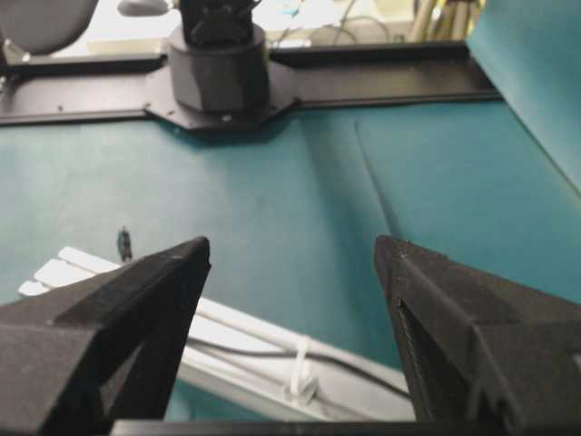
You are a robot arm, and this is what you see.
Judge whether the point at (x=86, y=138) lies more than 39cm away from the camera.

yep

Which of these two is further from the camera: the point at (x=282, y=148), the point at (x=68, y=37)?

point at (x=68, y=37)

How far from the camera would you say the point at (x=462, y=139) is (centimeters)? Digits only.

72.4

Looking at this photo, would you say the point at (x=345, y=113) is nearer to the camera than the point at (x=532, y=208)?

nope

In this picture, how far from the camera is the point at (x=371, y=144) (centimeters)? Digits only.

71.4

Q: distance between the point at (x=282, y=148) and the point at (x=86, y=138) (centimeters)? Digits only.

24.0

